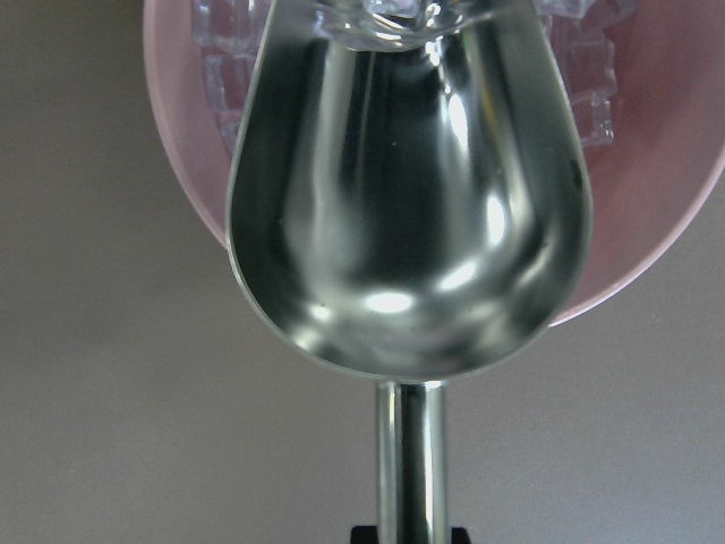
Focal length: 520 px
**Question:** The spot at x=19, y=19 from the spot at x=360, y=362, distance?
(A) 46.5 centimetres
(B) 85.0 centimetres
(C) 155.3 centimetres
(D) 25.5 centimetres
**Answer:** D

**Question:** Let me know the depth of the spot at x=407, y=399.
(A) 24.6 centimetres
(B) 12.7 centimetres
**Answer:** B

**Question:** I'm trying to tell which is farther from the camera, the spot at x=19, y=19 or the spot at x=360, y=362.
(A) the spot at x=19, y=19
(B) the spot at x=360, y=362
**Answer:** A

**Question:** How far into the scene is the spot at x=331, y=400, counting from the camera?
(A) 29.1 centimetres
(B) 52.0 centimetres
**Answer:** A

